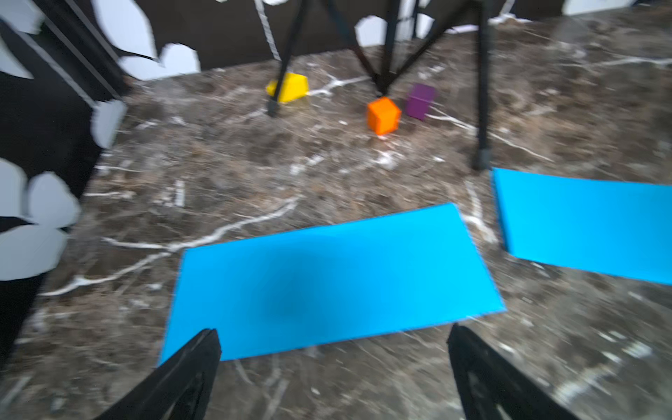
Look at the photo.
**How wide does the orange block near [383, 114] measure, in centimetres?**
4 cm.

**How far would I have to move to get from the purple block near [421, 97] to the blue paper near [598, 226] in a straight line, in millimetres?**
228 mm.

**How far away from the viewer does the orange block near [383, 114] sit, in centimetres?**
30 cm.

